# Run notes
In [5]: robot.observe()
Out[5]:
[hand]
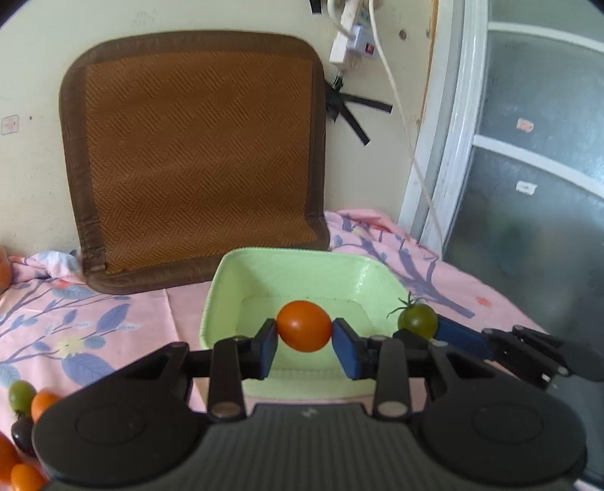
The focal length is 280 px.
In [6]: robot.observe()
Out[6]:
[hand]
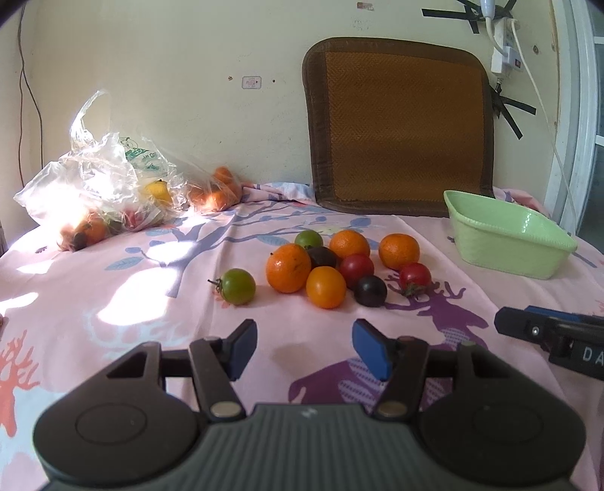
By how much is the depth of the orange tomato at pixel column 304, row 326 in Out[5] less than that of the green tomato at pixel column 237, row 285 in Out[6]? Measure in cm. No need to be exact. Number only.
7
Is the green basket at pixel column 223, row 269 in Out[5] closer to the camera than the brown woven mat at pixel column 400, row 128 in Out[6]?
Yep
